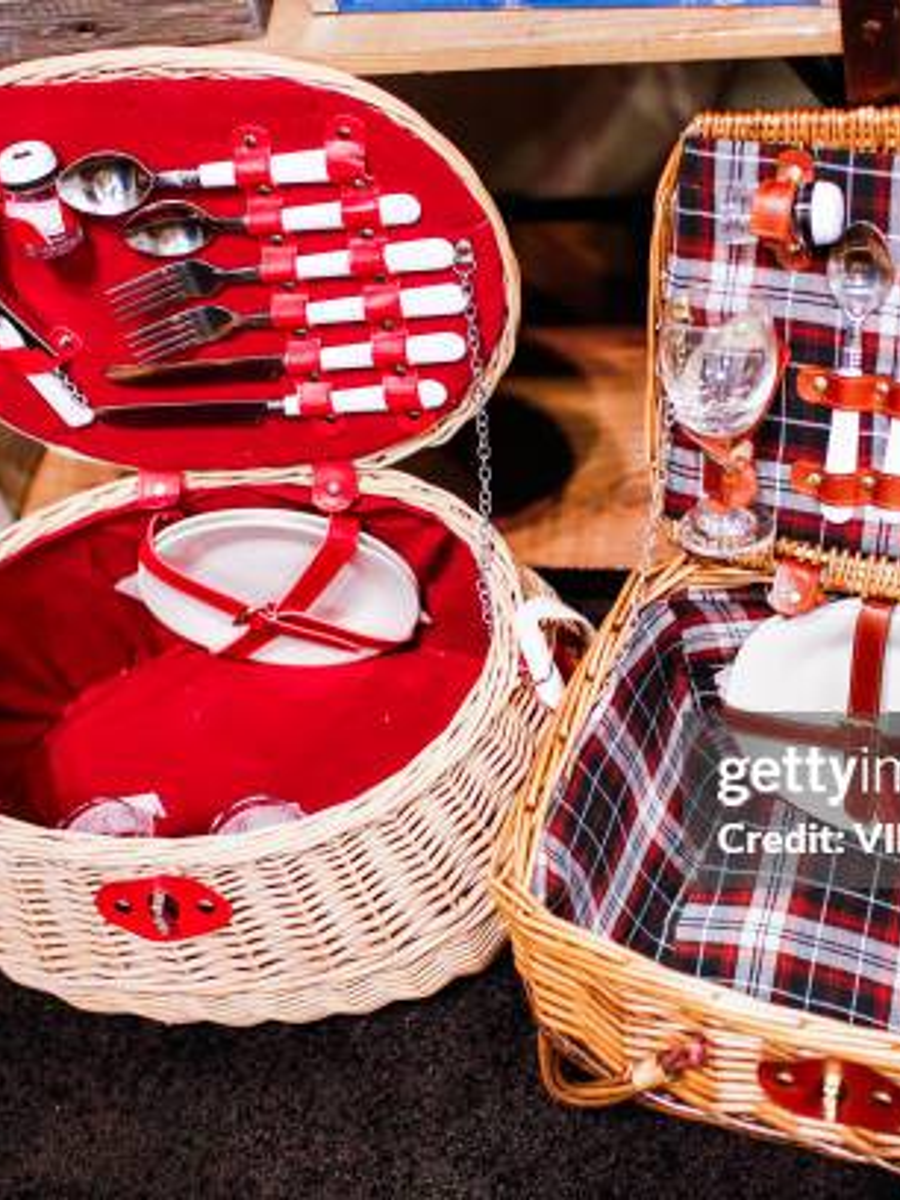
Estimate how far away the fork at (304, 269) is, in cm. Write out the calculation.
Opposite edges: (106, 297), (455, 245)
Actual size ≈ 28.0 cm
Size in pixels = sqrt((455 - 106)^2 + (297 - 245)^2) = 353 px
Focal length ≈ 1720 px
Distance from the camera = focal length * actual size / size in pixels = 1720 * 28.0 / 353 = 136.4 cm
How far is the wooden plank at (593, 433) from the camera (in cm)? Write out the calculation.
Opposite edges: (576, 327), (573, 570)
Actual size ≈ 25.7 cm
Size in pixels = sqrt((576 - 573)^2 + (570 - 327)^2) = 243 px
Distance from the camera = focal length * actual size / size in pixels = 1720 * 25.7 / 243 = 181.9 cm
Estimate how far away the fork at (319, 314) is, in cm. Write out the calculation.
Opposite edges: (126, 342), (466, 291)
Actual size ≈ 27.7 cm
Size in pixels = sqrt((466 - 126)^2 + (342 - 291)^2) = 344 px
Distance from the camera = focal length * actual size / size in pixels = 1720 * 27.7 / 344 = 138.5 cm
